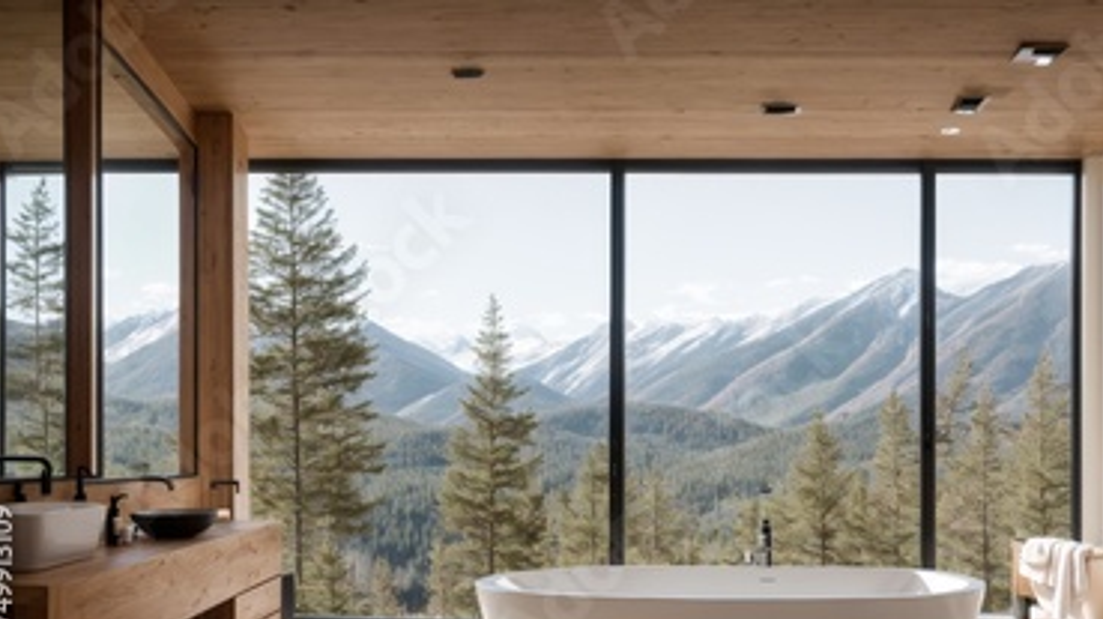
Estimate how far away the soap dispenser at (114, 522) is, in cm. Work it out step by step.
Opposite edges: (118, 492), (111, 546)
Physical size ≈ 18.0 cm
Apparent size = sqrt((118 - 111)^2 + (546 - 492)^2) = 54 px
Focal length ≈ 1210 px
Distance = focal length * physical size / apparent size = 1210 * 18.0 / 54 = 403.3 cm
